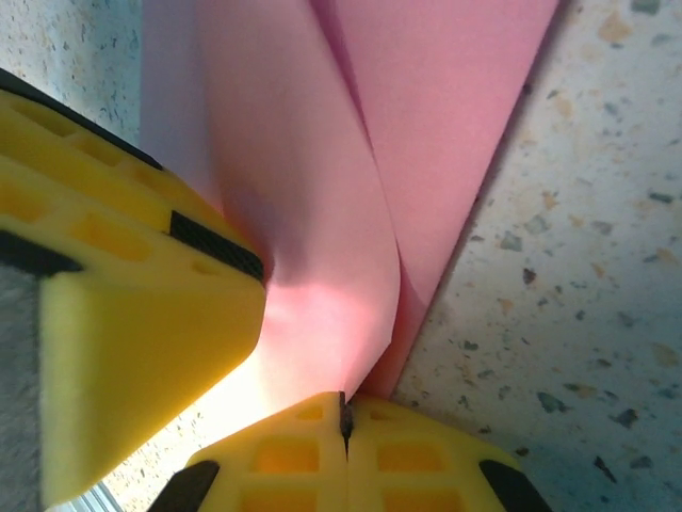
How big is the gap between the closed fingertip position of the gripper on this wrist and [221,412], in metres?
0.058

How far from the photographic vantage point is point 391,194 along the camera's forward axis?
7.2 cm

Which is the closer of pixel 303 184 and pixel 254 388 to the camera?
pixel 303 184

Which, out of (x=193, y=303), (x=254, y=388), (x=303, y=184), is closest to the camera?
(x=193, y=303)

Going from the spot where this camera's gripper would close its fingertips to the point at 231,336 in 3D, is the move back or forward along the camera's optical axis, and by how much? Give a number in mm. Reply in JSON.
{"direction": "back", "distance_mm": 20}

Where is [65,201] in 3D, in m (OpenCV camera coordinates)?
(-0.040, -0.008, 0.059)

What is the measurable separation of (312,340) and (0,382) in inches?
2.26

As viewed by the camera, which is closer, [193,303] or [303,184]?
[193,303]

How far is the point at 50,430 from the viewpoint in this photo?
0.051 metres

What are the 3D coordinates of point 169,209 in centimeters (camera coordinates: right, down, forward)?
(-3.3, -1.0, 8.0)

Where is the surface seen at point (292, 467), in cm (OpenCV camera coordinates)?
(-0.9, 3.6, 7.2)

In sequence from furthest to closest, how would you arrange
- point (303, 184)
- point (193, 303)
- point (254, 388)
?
1. point (254, 388)
2. point (303, 184)
3. point (193, 303)

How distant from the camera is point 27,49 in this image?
14.5 centimetres

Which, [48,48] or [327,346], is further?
[48,48]

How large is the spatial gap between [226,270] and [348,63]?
4.1 cm

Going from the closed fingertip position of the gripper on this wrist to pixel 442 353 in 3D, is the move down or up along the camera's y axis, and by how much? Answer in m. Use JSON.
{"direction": "up", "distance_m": 0.018}

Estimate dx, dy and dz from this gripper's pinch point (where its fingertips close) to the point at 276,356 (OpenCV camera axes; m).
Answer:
(-0.018, -0.010, 0.012)

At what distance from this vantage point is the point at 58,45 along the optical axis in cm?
13.1

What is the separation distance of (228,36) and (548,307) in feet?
0.260

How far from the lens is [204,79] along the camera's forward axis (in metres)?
0.093

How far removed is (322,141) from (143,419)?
0.178ft

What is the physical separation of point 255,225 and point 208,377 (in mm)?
37

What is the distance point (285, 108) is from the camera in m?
0.081

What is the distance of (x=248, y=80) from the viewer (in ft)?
0.280

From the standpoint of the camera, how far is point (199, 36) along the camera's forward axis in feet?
0.297

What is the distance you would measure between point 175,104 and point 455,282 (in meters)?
0.081

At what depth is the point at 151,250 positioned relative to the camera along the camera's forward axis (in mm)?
62
